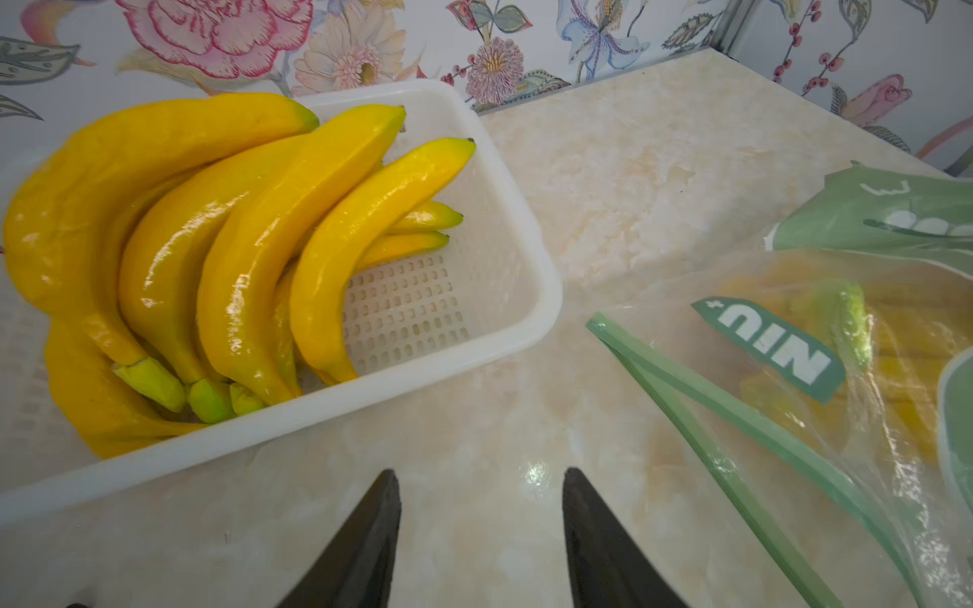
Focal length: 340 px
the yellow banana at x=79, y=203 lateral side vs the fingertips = Left
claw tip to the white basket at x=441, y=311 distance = 210 millimetres
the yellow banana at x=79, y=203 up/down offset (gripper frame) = Up 51 millimetres
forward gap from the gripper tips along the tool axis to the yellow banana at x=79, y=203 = 104 millimetres
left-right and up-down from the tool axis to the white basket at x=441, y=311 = Left 36 millimetres / down 58 millimetres
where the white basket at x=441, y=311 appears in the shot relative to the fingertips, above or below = Above
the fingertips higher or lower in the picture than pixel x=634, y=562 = Higher
